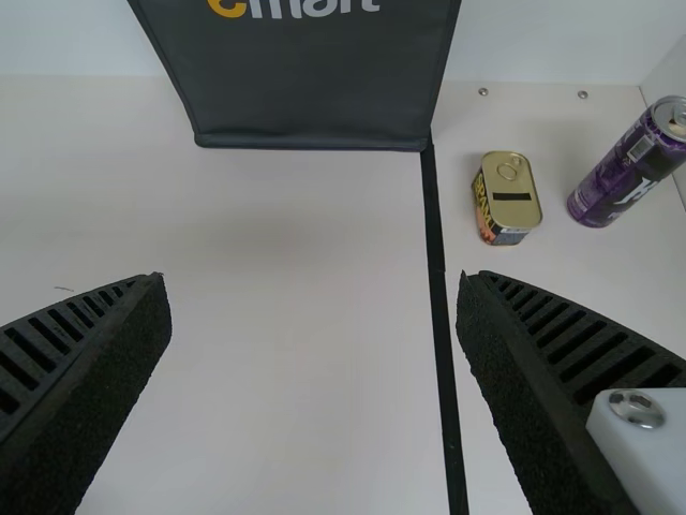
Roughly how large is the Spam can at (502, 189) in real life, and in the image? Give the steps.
Real size ≈ 11.1 cm
Edges: (493, 151), (516, 244)
Size in pixels = √((516 - 493)² + (244 - 151)²) = 96 px
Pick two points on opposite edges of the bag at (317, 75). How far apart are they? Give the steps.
Real size ≈ 29.3 cm
Edges: (169, 75), (442, 75)
Size in pixels = 442 - 169 = 273 px
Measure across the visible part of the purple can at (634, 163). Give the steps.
Real size ≈ 5.4 cm
Edges: (615, 143), (655, 184)
Size in pixels = √((655 - 615)² + (184 - 143)²) = 57 px
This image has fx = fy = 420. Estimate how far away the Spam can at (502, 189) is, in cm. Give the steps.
Depth = focal length · real size / size in pixels = 420 · 11.1 / 96 = 48.6 cm
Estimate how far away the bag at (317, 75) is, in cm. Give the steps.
Depth = focal length · real size / size in pixels = 420 · 29.3 / 273 = 45.1 cm
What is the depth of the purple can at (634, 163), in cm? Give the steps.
Depth = focal length · real size / size in pixels = 420 · 5.4 / 57 = 39.8 cm
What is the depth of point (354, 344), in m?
0.440
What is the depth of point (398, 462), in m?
0.392
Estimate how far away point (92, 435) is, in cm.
7.6
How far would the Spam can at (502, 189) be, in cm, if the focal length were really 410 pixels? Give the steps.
Depth = focal length · real size / size in pixels = 410 · 11.1 / 96 = 47.4 cm
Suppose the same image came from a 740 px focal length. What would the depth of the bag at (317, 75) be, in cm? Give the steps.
Depth = focal length · real size / size in pixels = 740 · 29.3 / 273 = 79.4 cm
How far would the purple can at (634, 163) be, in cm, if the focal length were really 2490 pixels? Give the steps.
Depth = focal length · real size / size in pixels = 2490 · 5.4 / 57 = 235.9 cm
